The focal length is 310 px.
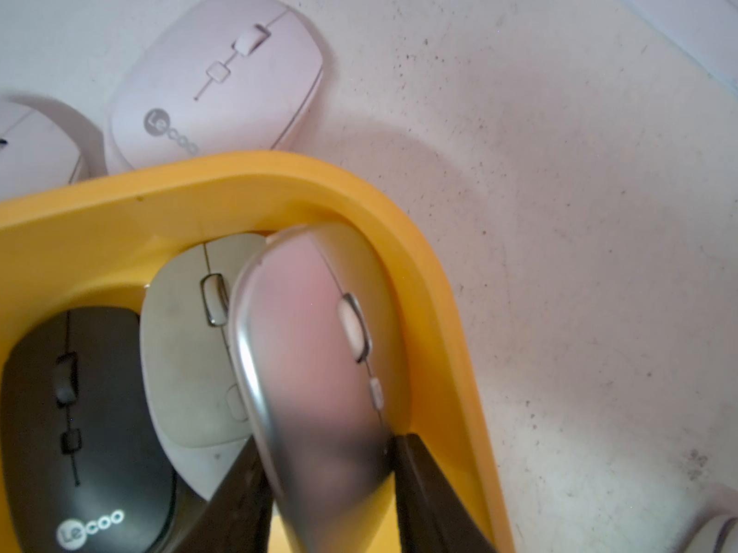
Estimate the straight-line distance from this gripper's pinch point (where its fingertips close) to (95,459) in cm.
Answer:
8.4

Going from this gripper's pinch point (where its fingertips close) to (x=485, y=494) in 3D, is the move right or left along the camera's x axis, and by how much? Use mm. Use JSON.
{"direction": "right", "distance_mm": 42}

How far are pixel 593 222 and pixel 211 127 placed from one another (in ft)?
0.608

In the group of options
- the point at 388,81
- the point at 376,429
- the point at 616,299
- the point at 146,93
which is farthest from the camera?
the point at 616,299

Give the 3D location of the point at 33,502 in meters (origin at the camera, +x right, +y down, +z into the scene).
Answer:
(-0.110, 0.070, 0.092)

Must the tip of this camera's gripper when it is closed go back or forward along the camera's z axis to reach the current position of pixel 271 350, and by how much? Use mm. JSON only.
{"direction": "back", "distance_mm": 26}

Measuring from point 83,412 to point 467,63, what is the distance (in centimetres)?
21.0

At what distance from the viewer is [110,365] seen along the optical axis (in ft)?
0.328

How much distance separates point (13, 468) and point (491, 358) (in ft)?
0.627

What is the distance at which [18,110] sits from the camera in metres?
0.107

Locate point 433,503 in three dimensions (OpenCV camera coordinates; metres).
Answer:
(0.014, 0.046, 0.068)

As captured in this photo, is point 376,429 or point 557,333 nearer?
point 376,429

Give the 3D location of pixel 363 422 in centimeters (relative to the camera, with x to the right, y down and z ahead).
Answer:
(-0.2, 3.5, 8.0)

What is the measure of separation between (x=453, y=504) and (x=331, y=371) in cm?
3.7

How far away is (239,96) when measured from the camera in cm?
12.0

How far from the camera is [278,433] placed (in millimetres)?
68

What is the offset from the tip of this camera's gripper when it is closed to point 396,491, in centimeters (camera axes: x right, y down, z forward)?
(1.6, 0.6, -0.7)

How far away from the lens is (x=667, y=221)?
17.6cm

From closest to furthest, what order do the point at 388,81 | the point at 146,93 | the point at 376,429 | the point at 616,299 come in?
the point at 376,429, the point at 146,93, the point at 388,81, the point at 616,299

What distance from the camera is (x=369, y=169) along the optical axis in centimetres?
14.7

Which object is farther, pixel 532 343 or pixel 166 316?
pixel 532 343

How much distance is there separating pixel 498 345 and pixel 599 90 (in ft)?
0.434

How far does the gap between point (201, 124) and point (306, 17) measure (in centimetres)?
7.2

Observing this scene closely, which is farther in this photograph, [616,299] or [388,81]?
[616,299]

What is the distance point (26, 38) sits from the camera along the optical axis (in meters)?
0.120

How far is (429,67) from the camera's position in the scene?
153mm

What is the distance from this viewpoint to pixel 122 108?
11.0 centimetres
